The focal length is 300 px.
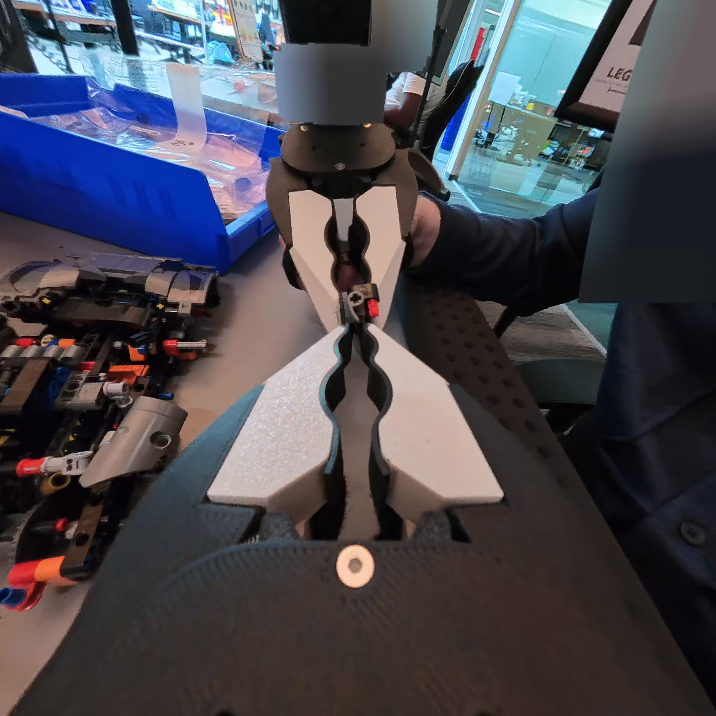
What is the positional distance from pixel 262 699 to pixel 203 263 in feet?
1.102

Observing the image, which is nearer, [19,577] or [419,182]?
[19,577]

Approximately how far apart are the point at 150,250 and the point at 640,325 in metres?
0.463

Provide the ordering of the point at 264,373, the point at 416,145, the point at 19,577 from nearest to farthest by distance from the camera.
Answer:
the point at 19,577 < the point at 264,373 < the point at 416,145

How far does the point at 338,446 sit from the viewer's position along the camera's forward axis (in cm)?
7.9

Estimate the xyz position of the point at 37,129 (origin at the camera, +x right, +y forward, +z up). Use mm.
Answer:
(-254, 238, 181)

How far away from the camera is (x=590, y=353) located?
1.724 meters

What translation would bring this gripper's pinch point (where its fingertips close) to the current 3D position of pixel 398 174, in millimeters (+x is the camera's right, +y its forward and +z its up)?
(25, 35, 98)

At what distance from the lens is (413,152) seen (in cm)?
44.4

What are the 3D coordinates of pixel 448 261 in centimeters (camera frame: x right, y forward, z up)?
(9.8, 32.7, 10.4)

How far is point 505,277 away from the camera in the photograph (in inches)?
13.67

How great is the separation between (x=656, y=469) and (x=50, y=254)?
1.807 feet

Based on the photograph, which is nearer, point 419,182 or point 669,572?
point 669,572

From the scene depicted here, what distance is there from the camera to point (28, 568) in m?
0.118

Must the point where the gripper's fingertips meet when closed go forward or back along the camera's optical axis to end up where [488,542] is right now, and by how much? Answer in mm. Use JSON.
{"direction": "back", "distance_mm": 96}

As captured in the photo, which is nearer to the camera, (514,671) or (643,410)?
(514,671)

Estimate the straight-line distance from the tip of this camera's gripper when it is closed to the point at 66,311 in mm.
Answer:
190

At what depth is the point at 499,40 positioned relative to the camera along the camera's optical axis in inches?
116.07

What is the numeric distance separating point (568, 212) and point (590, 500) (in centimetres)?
30.0

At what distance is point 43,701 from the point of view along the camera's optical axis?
0.040 meters

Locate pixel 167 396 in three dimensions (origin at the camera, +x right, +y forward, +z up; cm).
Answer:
(-12.7, 20.0, -2.5)

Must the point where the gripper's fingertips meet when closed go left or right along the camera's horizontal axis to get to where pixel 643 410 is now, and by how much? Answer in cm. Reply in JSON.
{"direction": "right", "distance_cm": 23.0}

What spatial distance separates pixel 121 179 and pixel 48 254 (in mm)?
111

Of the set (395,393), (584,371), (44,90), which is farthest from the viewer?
(584,371)

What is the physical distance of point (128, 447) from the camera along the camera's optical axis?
136mm

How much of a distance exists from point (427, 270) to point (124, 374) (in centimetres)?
28.9

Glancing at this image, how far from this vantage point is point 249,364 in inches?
9.56
